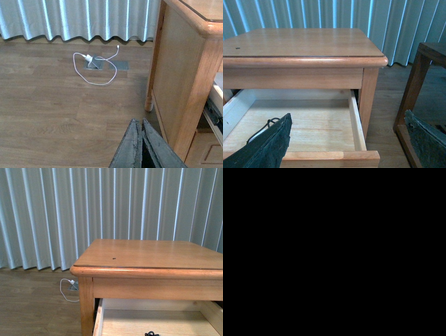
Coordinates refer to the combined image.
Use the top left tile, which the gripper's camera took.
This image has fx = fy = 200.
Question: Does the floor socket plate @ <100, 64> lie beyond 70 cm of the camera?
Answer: Yes.

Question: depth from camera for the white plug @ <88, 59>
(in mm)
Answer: 1288 mm.

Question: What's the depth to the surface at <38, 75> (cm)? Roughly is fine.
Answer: 116 cm.

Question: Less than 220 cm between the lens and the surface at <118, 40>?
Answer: Yes.

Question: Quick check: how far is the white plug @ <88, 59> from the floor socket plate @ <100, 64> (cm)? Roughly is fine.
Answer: 8 cm.

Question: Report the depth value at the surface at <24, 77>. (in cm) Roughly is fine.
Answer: 113 cm.

